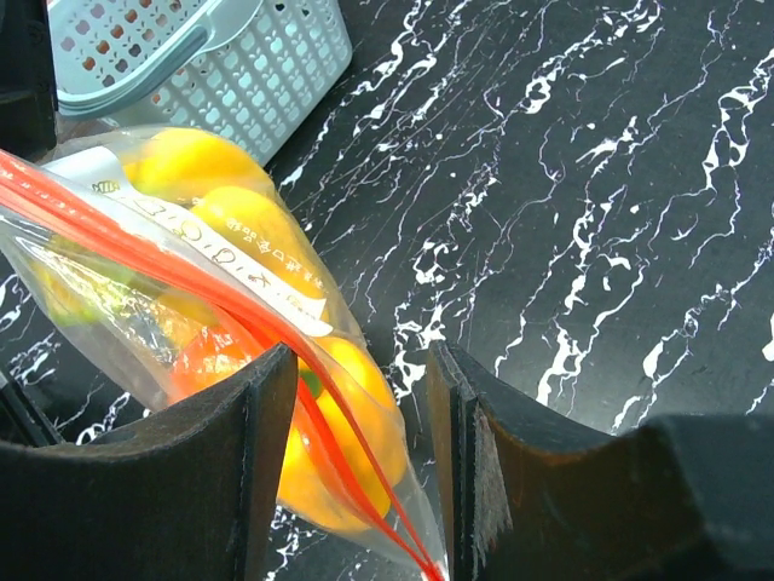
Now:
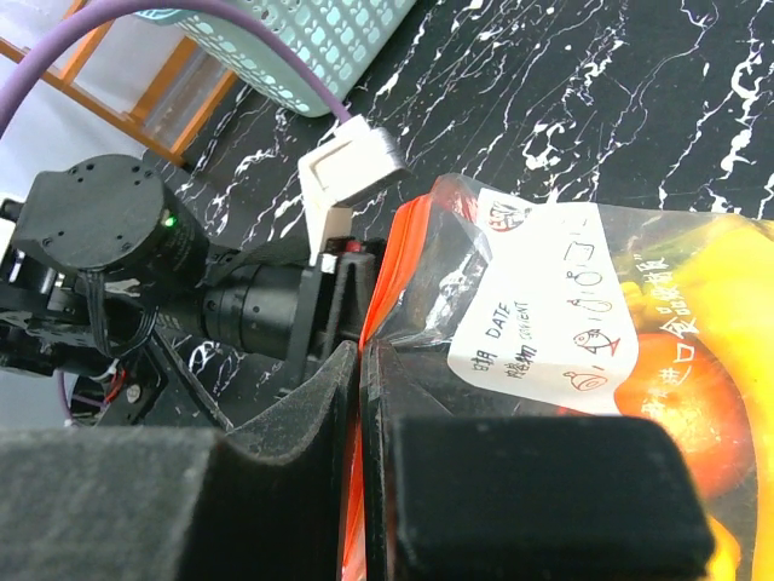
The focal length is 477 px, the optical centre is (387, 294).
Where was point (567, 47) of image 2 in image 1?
[452, 174]
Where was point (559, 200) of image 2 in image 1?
[442, 316]
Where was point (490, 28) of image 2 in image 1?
[387, 141]
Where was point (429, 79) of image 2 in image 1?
[332, 179]
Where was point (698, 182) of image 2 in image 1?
[548, 314]
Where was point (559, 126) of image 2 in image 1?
[444, 246]
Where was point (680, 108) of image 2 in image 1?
[537, 248]
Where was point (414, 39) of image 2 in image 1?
[318, 135]
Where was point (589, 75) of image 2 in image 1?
[469, 204]
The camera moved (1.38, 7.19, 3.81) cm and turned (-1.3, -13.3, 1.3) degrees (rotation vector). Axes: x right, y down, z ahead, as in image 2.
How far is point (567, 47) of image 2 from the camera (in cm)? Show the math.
In image 1: (452, 174)
Lens distortion: small
Corrected for the turn = (452, 174) rotated by (1.3, 13.3, -1.3) degrees = (568, 152)
Disparity in y = 152 - 47 = 105 px
Pixels from centre = 152 - 294 = -142 px
Depth = (focal length * move down - pixels from centre * move ahead) / disparity = (477 * 7.19 - (-142) * 3.81) / 105 = (3429.63 - (-541.02)) / 105 = 3970.65 / 105 = 37.8 cm
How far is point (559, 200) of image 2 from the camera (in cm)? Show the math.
In image 1: (442, 316)
Lens distortion: small
Corrected for the turn = (442, 316) rotated by (1.3, 13.3, -1.3) degrees = (560, 303)
Disparity in y = 303 - 200 = 103 px
Pixels from centre = 303 - 294 = 9 px
Depth = (focal length * move down - pixels from centre * move ahead) / disparity = (477 * 7.19 - 9 * 3.81) / 103 = (3429.63 - 34.29) / 103 = 3395.34 / 103 = 33.0 cm
